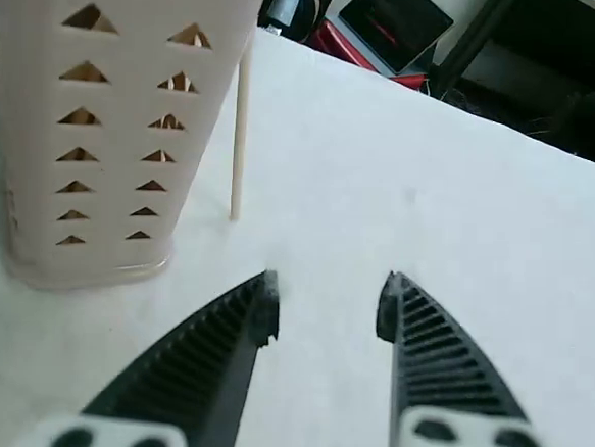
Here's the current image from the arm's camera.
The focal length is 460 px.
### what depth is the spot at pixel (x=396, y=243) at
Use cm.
35.3

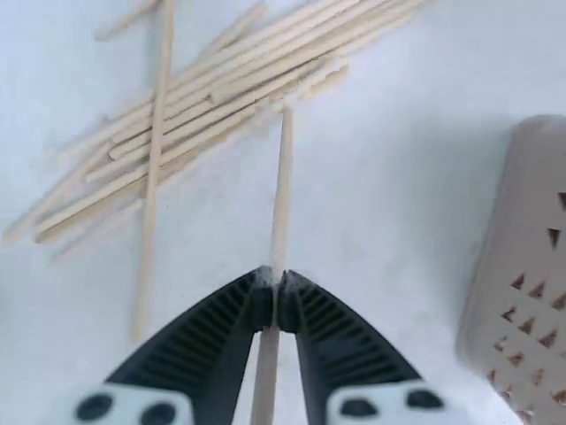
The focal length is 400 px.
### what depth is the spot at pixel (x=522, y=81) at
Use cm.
23.0

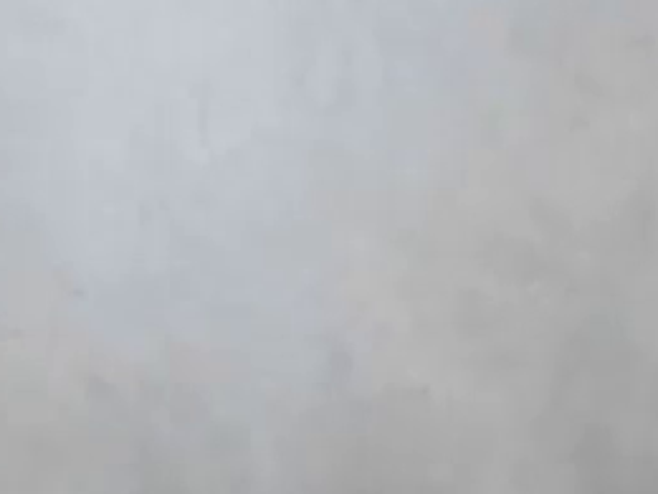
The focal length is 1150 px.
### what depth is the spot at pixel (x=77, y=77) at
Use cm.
13.3

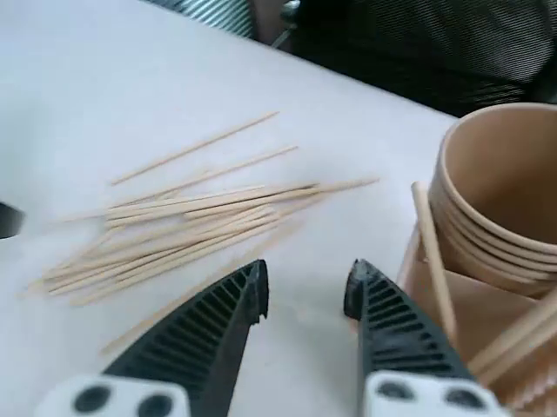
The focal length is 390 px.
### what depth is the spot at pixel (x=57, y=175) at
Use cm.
37.1

